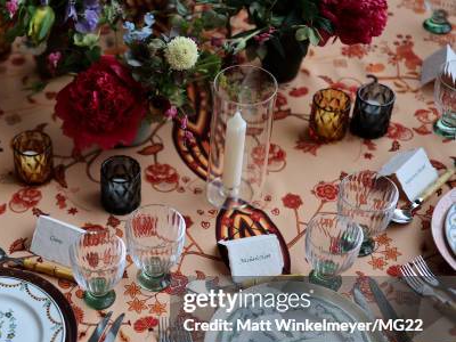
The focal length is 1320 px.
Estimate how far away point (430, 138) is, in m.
2.43
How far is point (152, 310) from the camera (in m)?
2.12
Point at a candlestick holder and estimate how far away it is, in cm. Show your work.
Pixel: (239, 135)
Edge pixels: (230, 204), (249, 65)
Apparent size = sqrt((249 - 230)^2 + (204 - 65)^2) = 140 px
Real size ≈ 24.4 cm
Depth = focal length * real size / apparent size = 1320 * 24.4 / 140 = 230.1 cm
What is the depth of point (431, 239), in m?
2.23
